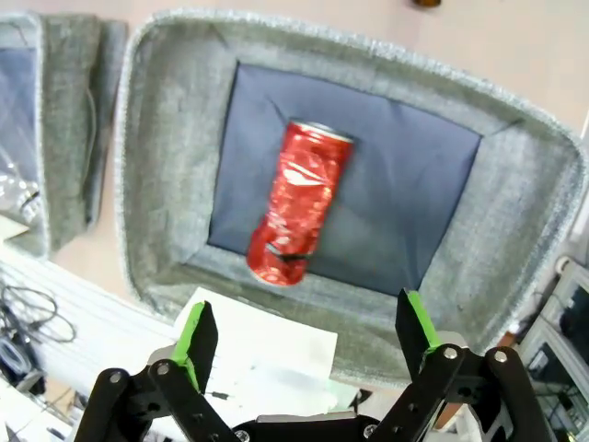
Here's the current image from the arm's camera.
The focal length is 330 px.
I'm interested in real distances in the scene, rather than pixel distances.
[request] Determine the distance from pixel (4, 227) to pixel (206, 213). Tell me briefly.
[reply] approx 24 cm
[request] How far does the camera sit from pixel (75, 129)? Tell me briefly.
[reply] Roughly 23 cm from the viewpoint.
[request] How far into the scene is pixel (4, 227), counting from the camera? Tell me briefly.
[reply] I'd estimate 27 cm.
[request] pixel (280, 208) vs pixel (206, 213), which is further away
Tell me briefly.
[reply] The more distant is pixel (206, 213).
